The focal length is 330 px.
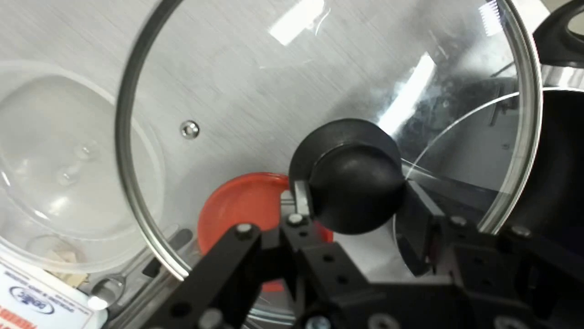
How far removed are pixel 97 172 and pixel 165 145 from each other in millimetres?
98

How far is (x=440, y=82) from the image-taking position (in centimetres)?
39.8

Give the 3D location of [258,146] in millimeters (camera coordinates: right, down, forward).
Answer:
(-45, -25, 431)

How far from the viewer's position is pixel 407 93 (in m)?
0.402

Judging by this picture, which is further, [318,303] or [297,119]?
[297,119]

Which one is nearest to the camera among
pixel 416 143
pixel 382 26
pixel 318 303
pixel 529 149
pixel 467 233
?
pixel 318 303

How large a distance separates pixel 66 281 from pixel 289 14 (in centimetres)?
46.5

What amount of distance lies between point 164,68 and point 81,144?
0.492 ft

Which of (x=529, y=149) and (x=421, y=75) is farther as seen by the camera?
(x=421, y=75)

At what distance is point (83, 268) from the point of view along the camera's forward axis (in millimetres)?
465

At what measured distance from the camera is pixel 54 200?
1.469ft

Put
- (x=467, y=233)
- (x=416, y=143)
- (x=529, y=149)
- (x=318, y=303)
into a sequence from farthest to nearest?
(x=416, y=143) > (x=529, y=149) > (x=467, y=233) > (x=318, y=303)

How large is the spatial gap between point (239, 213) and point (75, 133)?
9.08 inches

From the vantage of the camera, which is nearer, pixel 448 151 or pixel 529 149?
pixel 529 149

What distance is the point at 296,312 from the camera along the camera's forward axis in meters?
0.115

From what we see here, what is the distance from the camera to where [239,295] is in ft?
0.346

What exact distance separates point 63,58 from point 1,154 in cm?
14.7

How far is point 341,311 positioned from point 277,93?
35.3 cm

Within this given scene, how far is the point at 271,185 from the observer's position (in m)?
0.431

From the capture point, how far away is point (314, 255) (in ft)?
0.324

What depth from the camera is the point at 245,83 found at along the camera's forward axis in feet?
1.324

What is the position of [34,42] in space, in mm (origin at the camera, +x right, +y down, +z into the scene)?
(-300, -143, 389)

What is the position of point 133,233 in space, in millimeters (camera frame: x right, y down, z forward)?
(-218, 92, 457)
